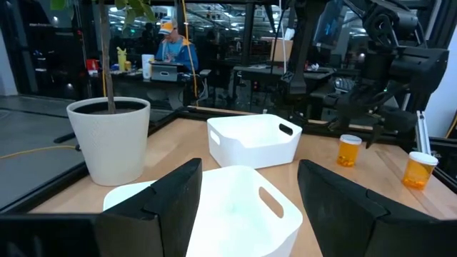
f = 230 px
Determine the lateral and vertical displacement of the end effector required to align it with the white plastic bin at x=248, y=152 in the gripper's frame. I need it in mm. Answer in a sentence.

The sideways and vertical offset from the gripper's axis to the white plastic bin at x=248, y=152 is 24 mm to the right and 143 mm down.

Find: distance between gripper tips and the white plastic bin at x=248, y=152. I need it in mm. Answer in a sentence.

The straight-line distance between the gripper tips and the white plastic bin at x=248, y=152 is 356 mm.

